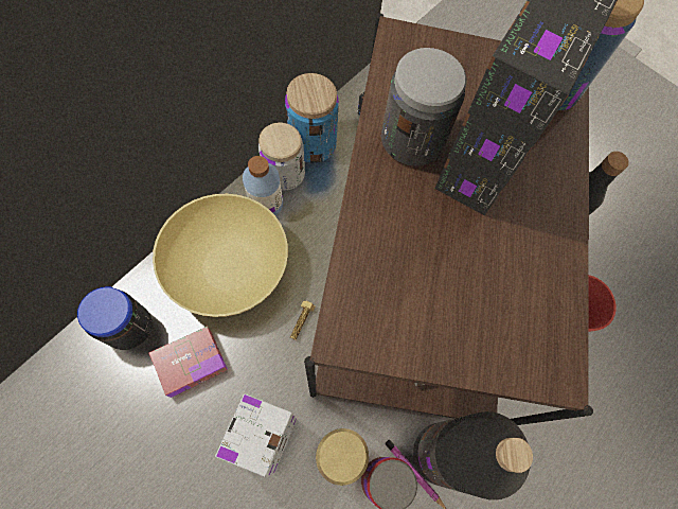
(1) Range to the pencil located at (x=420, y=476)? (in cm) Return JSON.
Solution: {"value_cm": 73.2}
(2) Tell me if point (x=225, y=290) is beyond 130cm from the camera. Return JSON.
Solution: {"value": false}
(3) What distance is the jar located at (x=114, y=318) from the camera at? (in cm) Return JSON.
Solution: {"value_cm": 71.2}
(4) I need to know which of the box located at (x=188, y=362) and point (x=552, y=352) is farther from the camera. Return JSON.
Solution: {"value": "box located at (x=188, y=362)"}
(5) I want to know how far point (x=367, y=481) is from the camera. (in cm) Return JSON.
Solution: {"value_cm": 64.5}
